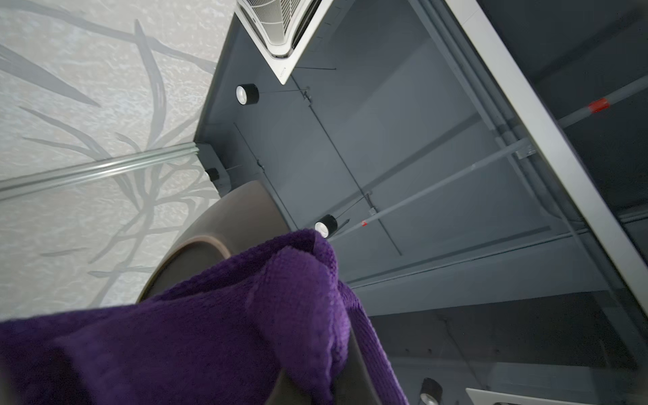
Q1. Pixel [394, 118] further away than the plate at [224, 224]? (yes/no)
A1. Yes.

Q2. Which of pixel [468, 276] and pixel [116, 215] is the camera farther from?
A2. Pixel [468, 276].

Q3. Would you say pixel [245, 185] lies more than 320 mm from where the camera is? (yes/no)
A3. No.

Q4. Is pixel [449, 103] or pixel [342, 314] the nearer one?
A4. Pixel [342, 314].

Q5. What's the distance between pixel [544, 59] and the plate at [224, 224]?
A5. Approximately 2289 mm.

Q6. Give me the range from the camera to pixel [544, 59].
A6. Approximately 1539 mm.

